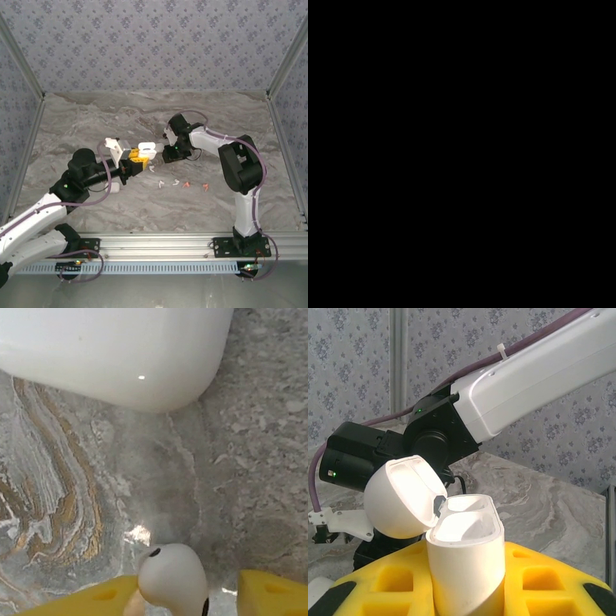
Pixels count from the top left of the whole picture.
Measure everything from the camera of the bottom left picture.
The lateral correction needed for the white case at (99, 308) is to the left.
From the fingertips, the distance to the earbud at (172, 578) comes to 14mm.
